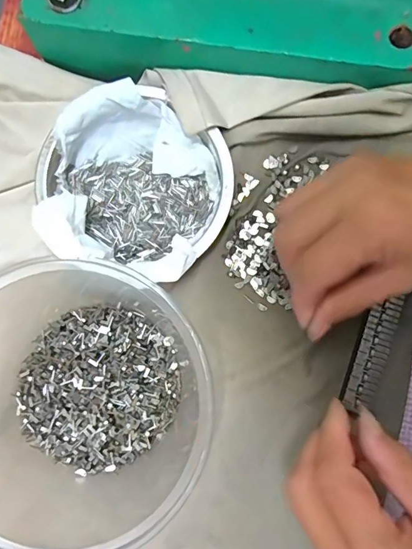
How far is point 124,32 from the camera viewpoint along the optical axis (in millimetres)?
242

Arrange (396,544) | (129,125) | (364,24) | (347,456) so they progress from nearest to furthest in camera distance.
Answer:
1. (396,544)
2. (347,456)
3. (364,24)
4. (129,125)

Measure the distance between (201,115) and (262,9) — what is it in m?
0.070

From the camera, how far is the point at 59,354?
9.95 inches

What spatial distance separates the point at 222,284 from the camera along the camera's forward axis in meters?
0.265

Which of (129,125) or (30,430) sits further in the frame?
(129,125)

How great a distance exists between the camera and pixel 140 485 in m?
0.250

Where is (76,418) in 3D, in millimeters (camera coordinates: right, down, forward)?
(-78, 87, 243)

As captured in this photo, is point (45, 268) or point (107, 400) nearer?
point (45, 268)

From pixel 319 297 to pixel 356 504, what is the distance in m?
0.093

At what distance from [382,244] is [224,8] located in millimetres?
169

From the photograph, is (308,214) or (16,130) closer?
(308,214)

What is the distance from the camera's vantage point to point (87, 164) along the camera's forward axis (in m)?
0.279

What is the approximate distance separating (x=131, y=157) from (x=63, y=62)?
0.081 metres

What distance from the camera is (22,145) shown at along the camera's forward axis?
0.281 m

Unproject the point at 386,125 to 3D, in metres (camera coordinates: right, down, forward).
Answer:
(0.115, -0.095, 0.258)

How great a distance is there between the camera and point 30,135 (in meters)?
0.280

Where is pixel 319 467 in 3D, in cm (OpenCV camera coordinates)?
(5.3, 9.0, 18.8)

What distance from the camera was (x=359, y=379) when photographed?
9.76 inches

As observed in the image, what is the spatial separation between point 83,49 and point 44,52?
0.030 meters

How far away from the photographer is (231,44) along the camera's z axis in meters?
0.241

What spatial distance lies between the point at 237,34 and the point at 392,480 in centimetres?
25.4

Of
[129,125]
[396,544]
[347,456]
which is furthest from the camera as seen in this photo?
[129,125]
